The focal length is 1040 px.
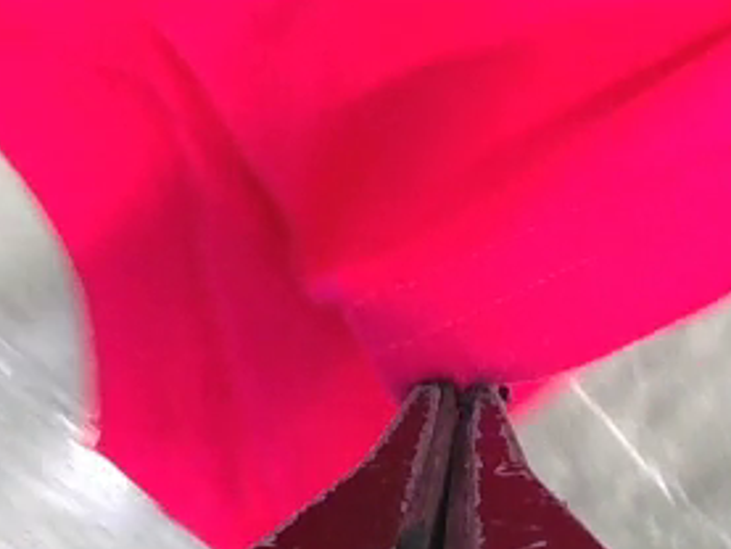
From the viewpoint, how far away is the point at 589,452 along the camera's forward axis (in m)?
0.240

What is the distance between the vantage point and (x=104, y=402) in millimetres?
214

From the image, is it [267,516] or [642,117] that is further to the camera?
[267,516]

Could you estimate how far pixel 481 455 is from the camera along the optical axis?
4.36 inches

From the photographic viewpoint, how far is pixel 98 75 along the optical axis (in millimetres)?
199

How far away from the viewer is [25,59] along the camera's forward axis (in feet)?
0.645

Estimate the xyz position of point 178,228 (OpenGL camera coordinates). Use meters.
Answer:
(-0.035, 0.009, -0.207)

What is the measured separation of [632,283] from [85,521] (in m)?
0.122

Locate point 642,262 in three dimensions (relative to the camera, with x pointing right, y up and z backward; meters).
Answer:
(0.056, 0.002, -0.204)

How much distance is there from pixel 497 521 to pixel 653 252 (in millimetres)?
124

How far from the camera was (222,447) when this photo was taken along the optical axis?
8.52 inches

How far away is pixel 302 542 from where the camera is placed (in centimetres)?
8.9

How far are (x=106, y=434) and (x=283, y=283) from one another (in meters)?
0.047

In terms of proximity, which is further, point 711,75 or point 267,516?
point 267,516

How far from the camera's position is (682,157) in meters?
0.199

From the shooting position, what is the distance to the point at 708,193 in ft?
0.664

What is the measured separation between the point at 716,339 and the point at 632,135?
66mm

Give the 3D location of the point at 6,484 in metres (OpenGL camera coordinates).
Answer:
(-0.071, -0.042, -0.216)

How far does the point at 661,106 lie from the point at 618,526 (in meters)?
0.106
